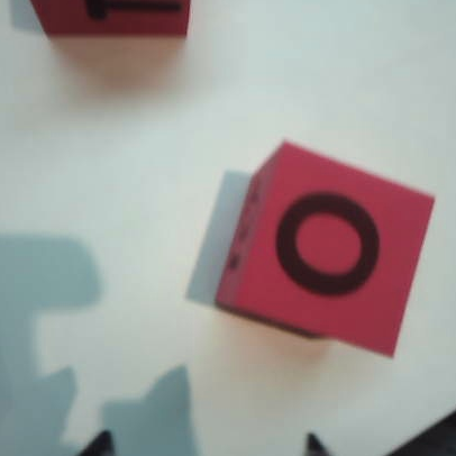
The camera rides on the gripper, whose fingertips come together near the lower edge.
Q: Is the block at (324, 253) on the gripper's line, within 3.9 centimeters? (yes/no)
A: Yes.
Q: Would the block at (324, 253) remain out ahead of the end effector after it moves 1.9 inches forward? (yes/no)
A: Yes.
